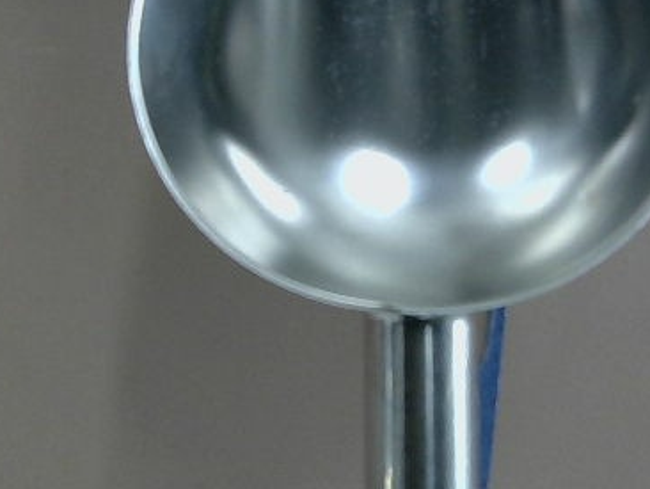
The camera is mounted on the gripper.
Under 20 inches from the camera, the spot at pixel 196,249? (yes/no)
Yes.
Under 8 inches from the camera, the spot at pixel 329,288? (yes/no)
Yes.
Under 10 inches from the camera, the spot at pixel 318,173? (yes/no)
Yes.
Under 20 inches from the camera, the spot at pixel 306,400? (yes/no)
Yes.
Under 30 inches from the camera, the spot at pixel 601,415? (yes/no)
Yes.
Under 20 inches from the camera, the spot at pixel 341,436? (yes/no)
Yes.
